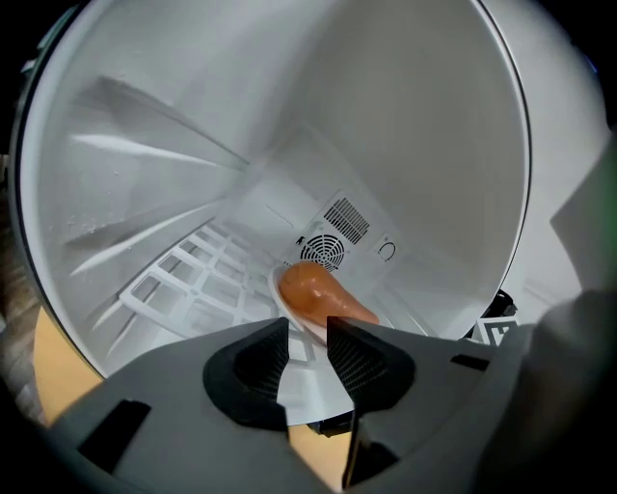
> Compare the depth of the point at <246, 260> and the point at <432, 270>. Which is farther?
the point at <432, 270>
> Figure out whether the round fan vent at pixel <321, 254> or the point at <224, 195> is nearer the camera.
the point at <224, 195>
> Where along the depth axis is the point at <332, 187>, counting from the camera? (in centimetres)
roughly 21.8 centimeters
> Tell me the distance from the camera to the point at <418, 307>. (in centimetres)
roughly 23.0 centimeters
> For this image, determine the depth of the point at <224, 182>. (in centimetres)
roughly 12.9 centimeters
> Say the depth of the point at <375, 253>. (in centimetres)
roughly 29.0 centimeters
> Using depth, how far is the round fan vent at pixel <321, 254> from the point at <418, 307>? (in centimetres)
roughly 21.7 centimeters
